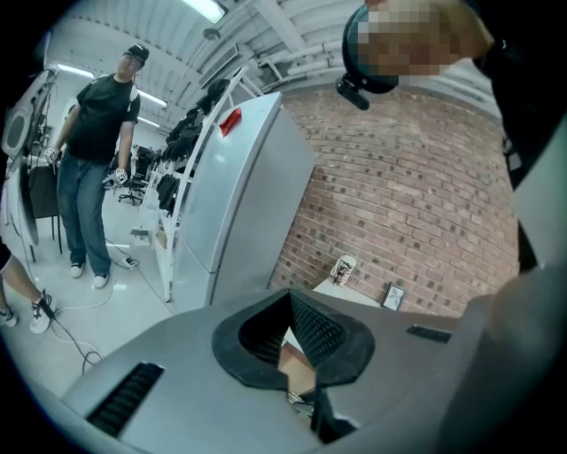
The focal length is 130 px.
### Looking at this photo, is the surface at (x=322, y=152) or the surface at (x=402, y=292) farther from where the picture was taken?
The surface at (x=322, y=152), by depth.

### is the surface at (x=198, y=305) behind the surface at (x=380, y=248) depth-wise
no

### Compare the depth of the surface at (x=220, y=171) and the surface at (x=401, y=223). Which is farther?
That would be the surface at (x=401, y=223).

### How far off is the surface at (x=253, y=230) from whoever took this picture? No need to be exact.
Depth: 644 millimeters.

